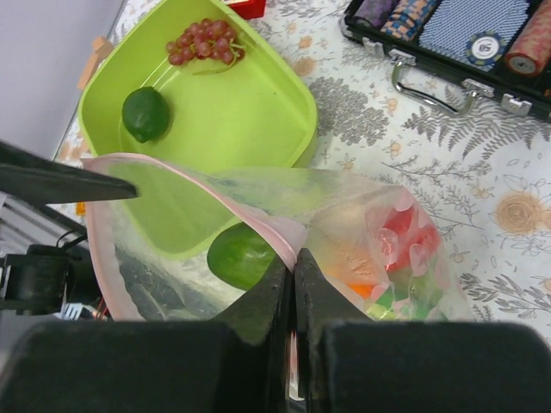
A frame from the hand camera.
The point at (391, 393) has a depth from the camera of 2.9 cm.
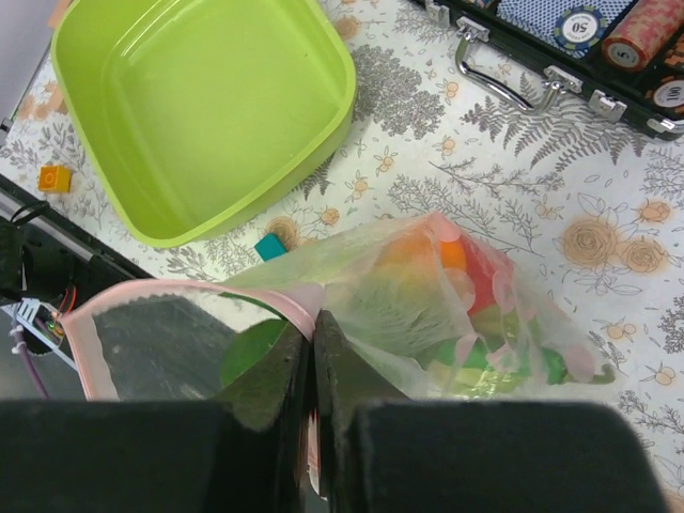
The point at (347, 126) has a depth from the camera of 43.8 cm.
